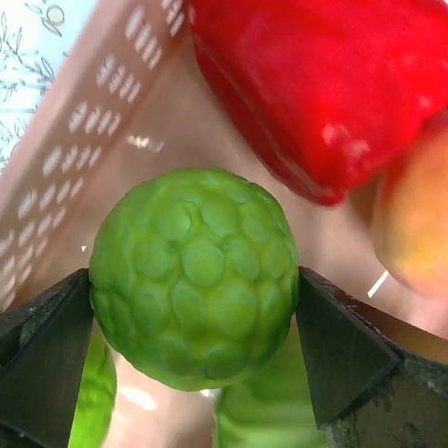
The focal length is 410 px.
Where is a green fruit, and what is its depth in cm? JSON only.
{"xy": [196, 271], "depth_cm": 10.8}
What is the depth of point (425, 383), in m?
0.062
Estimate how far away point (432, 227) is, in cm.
13.1
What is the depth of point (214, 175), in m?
0.127
